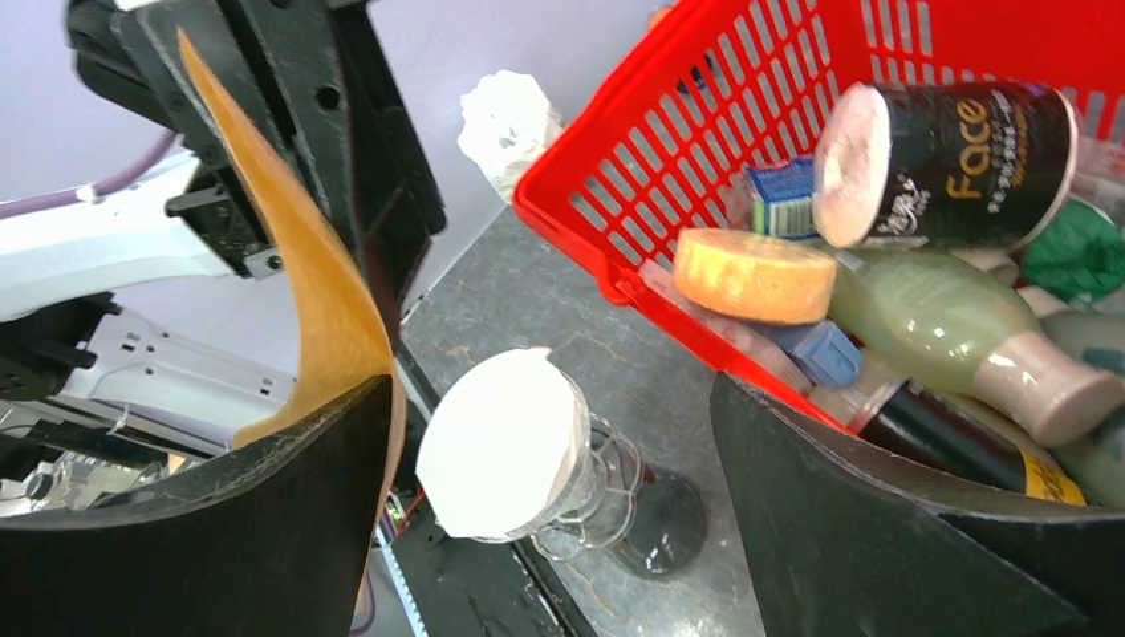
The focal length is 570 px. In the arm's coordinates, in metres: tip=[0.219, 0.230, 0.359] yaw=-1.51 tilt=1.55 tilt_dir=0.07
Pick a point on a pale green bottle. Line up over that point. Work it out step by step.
Pale green bottle: pixel (931, 312)
Going straight down, the gripper lands at: (818, 612)
Offset right in the picture ~ 0.123 m
Offset up in the picture ~ 0.133 m
Picture right, in the arm's axes = (cos(yaw), sin(yaw)) = (cos(-1.51), sin(-1.51)) = (0.061, -0.998)
Picture up, in the arm's axes = (-sin(yaw), cos(yaw)) = (0.998, 0.061)
Move = offset right * picture right + offset up * picture up = 0.123 * (0.061, -0.998) + 0.133 * (0.998, 0.061) = (0.140, -0.115) m
Goal = tip + move = (0.219, 0.230) + (0.140, -0.115) = (0.359, 0.115) m
Length of the move = sqrt(0.140**2 + (-0.115)**2) = 0.181 m
Already lined up (within 0.02 m)? 0.181 >= 0.02, so no
